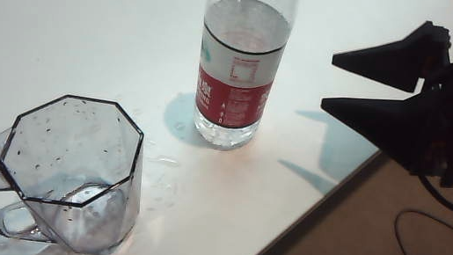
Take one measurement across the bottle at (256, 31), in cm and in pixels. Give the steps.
Physical size ≈ 6.1 cm
Edge pixels: (204, 24), (288, 36)
Size in pixels = √((288 − 204)² + (36 − 24)²) = 85 px
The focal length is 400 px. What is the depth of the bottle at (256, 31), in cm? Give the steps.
Depth = focal length × physical size / size in pixels = 400 × 6.1 / 85 = 28.7 cm
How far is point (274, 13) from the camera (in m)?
0.269
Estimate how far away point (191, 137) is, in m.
0.385
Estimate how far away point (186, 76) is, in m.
0.432
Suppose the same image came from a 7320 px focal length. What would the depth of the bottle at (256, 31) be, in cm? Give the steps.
Depth = focal length × physical size / size in pixels = 7320 × 6.1 / 85 = 525.3 cm
